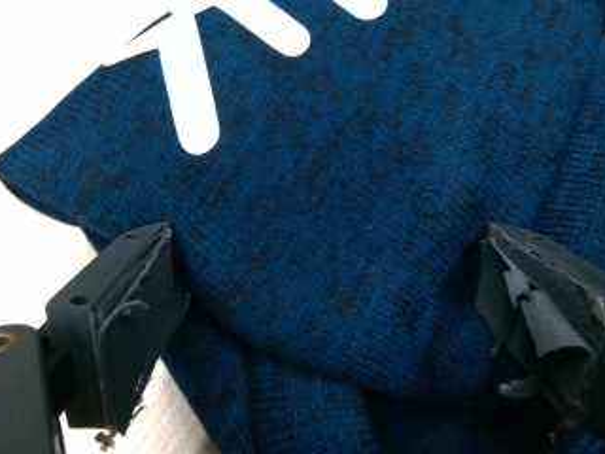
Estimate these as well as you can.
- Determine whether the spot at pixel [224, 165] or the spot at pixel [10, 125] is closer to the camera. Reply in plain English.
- The spot at pixel [224, 165] is closest.
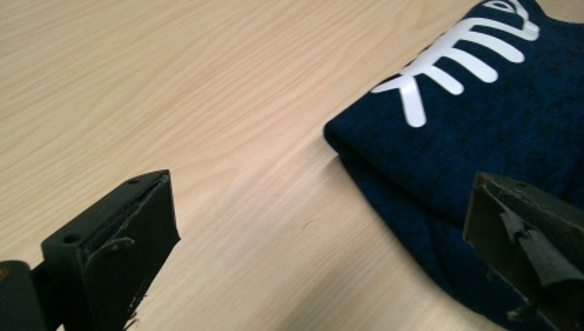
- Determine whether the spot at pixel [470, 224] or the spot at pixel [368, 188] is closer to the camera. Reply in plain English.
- The spot at pixel [470, 224] is closest.
